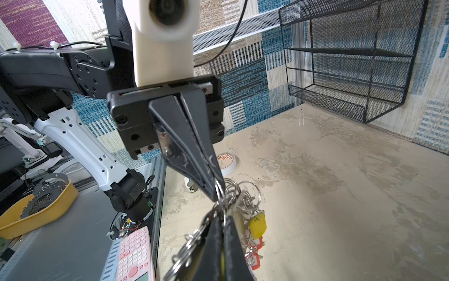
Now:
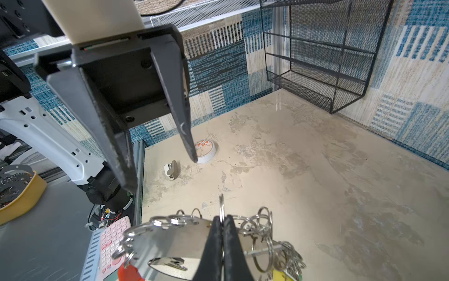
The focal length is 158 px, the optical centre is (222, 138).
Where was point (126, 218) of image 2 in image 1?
[145, 228]
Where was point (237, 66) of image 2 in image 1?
[258, 82]
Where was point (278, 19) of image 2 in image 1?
[298, 36]
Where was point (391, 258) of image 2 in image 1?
out of view
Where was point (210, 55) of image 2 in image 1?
[231, 72]
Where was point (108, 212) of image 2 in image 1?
[129, 222]
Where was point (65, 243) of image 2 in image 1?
[87, 250]
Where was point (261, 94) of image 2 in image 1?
[282, 109]
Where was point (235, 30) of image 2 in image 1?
[255, 48]
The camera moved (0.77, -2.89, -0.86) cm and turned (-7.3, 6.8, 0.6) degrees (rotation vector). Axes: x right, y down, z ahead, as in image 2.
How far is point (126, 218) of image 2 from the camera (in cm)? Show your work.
In image 1: (145, 228)
Lens distortion: small, but non-square pixels can throw off triangulation
Estimated depth ≈ 43.2 cm
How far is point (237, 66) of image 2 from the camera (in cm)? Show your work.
In image 1: (258, 82)
Lens distortion: small
Without the rotation = (258, 82) rotated by (7.3, -6.8, -0.6) degrees = (239, 59)
Shift in y = 59 - 66 = -7 px, too small to triangulate
Estimated depth ≈ 72.7 cm
